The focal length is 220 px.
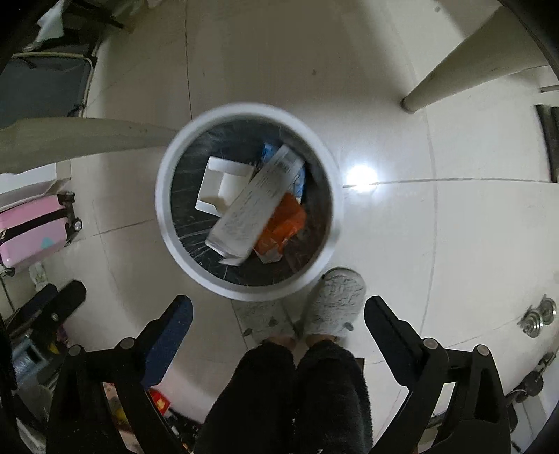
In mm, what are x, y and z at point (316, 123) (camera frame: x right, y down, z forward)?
(93, -278, 470)

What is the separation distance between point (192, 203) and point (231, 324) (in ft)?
1.689

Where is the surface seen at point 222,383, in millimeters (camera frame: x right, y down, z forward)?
(-275, 717, 849)

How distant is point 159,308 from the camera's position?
772mm

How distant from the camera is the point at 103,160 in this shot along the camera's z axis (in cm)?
63.7

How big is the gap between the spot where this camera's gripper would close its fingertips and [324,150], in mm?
187

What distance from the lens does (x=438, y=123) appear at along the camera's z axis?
39.0 cm

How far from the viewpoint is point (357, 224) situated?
0.520 meters

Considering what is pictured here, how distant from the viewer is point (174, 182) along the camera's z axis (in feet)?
0.944

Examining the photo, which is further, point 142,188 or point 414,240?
point 142,188

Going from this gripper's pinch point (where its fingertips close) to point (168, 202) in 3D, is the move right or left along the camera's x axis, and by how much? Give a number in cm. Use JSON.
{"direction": "left", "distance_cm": 15.9}

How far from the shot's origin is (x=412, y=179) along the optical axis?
0.456 metres

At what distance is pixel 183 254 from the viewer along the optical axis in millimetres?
276

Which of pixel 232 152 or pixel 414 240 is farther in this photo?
pixel 414 240

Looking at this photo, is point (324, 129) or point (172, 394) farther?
point (172, 394)

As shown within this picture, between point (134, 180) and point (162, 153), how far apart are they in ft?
0.538

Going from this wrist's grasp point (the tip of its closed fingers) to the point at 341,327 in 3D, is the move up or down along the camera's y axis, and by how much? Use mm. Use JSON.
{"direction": "down", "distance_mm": 200}

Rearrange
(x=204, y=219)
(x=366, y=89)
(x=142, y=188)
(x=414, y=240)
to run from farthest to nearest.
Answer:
1. (x=142, y=188)
2. (x=414, y=240)
3. (x=366, y=89)
4. (x=204, y=219)

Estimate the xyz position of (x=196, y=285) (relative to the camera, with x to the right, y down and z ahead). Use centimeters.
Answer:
(-28.0, 16.4, 68.2)

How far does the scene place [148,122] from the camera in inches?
21.89

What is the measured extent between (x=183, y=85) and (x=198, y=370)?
1.179 metres

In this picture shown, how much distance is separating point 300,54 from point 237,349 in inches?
39.17

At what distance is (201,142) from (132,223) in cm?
58.2

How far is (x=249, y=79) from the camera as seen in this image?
0.464 meters

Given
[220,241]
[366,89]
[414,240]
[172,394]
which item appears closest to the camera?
[220,241]

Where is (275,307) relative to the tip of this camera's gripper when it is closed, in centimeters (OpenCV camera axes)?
(-1.1, 15.6, 44.1)

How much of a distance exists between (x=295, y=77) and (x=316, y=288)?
566 mm
